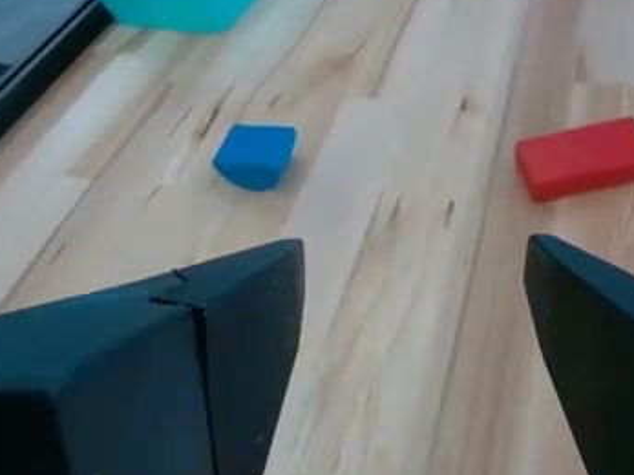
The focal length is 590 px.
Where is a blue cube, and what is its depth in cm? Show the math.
Position in the image: (253, 158)
Edges: (216, 156), (289, 159)
Apparent size = √((289 − 216)² + (159 − 156)²) = 73 px
Real size ≈ 4.0 cm
Distance from the camera = focal length × real size ÷ apparent size = 590 × 4.0 ÷ 73 = 32.3 cm
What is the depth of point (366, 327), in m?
0.258
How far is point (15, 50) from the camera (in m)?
2.250
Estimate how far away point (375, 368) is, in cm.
24.5
